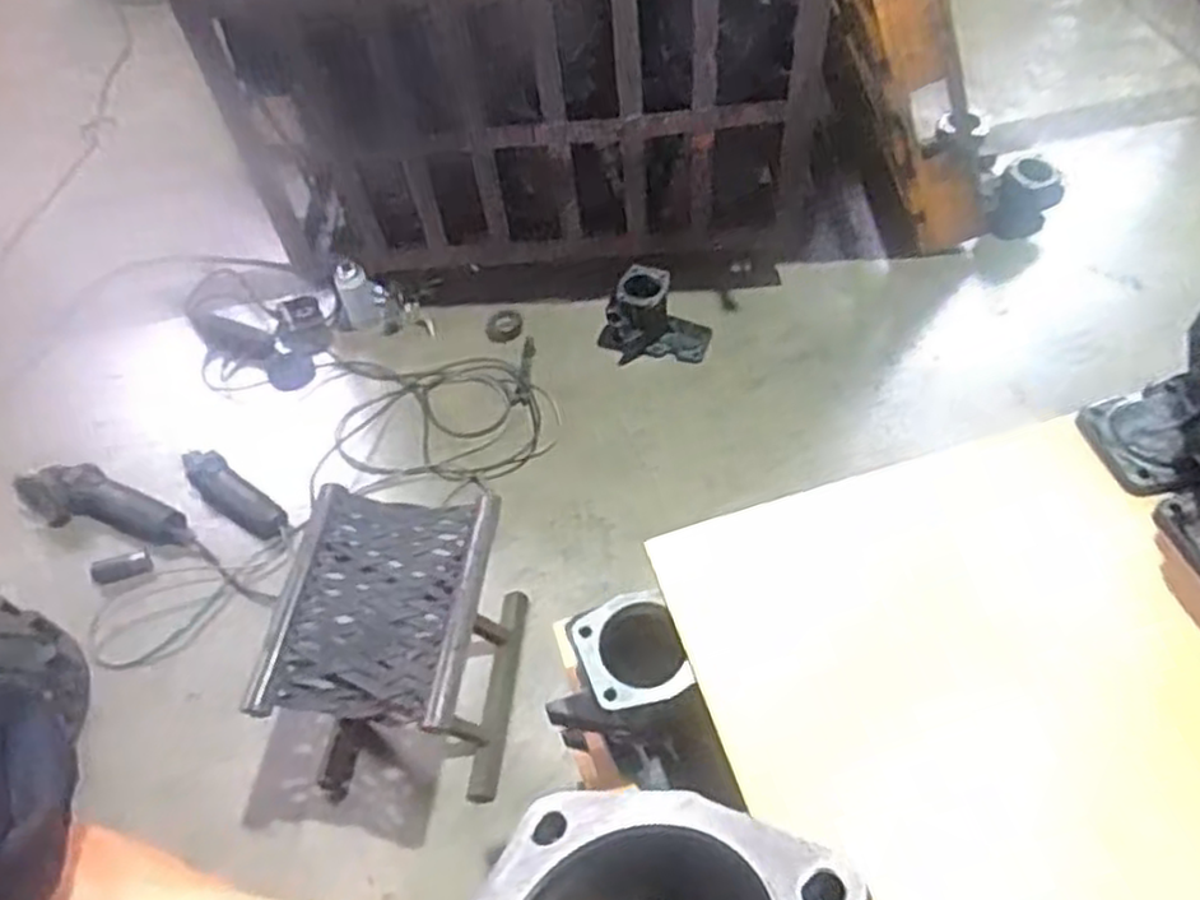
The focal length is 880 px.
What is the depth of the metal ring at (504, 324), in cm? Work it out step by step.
Endpoints: (485, 326), (523, 326)
True size: about 7.8 cm
Apparent size = 523 - 485 = 38 px
Depth = focal length * true size / apparent size = 880 * 7.8 / 38 = 180.6 cm
